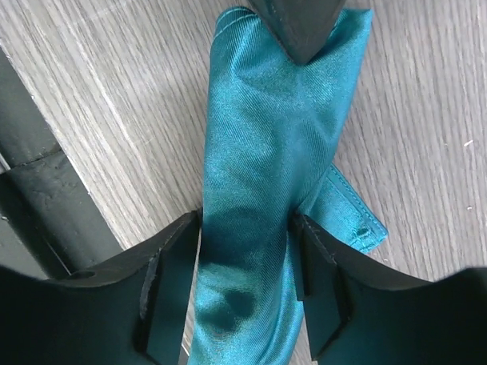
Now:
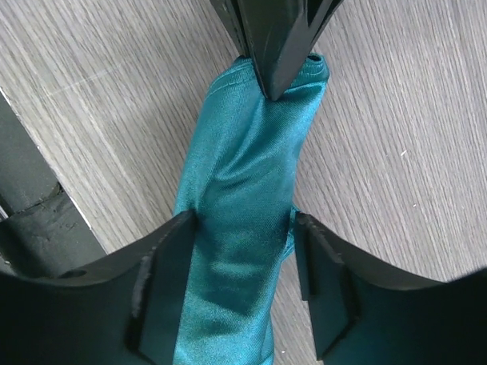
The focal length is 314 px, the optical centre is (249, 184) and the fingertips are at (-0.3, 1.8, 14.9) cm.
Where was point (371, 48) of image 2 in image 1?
out of view
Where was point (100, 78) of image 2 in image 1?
[101, 18]
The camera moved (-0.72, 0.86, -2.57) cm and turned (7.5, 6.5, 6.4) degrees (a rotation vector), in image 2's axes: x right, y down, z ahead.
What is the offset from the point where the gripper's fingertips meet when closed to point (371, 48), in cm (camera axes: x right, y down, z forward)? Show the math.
Match in image 1: out of view, so can't triangulate
Depth by eye: about 16.6 cm
Right of the camera = (x - centre x) * depth / focal length = (371 - 249) * 16.6 / 314 = 6.4 cm
Down from the camera = (y - centre y) * depth / focal length = (48 - 184) * 16.6 / 314 = -7.2 cm
Offset = (right, down, depth) - fingertips = (6.4, -7.2, 16.6) - (-0.3, 1.8, 14.9) = (6.7, -9.0, 1.7) cm
Would closing now pinch that exact spot? no
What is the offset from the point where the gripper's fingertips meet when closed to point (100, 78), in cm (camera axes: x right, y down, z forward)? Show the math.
Match in image 1: (101, 18)
Lens distortion: small
With the camera's turn undone = (101, 18) rotated by (-7.5, -6.5, -6.4) degrees = (49, 78)
Parallax in x = 49 - 100 = -51 px
Pixels from centre = 49 - 249 = -200 px
Depth = (focal length * move right - pixels from centre * move ahead) / parallax = (314 * (-0.72) - (-200) * (-2.57)) / (-51) = (-226.08 - 514) / (-51) = -740.08 / (-51) = 14.5 cm
Right of the camera: about -7.0 cm
Down from the camera: about -5.0 cm
Offset = (right, down, depth) - fingertips = (-7.0, -5.0, 14.5) - (-0.3, 1.8, 14.9) = (-6.7, -6.8, -0.4) cm
Would closing now pinch that exact spot? no
